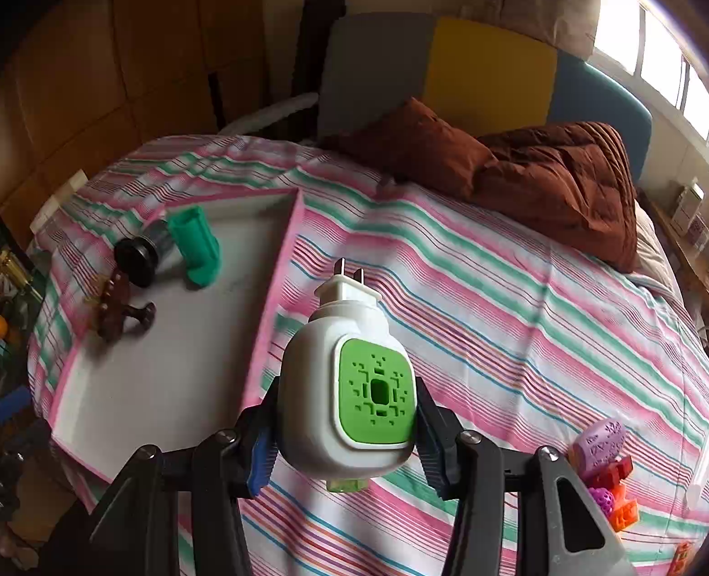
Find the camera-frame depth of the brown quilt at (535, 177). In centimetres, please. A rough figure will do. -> 28 centimetres
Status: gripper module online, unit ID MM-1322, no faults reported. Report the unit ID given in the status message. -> MM-1322
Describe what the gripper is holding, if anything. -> The gripper is holding a white plug-in device with a green front panel.
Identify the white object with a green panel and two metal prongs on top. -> a plug-in device
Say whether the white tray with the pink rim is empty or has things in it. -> has things in it
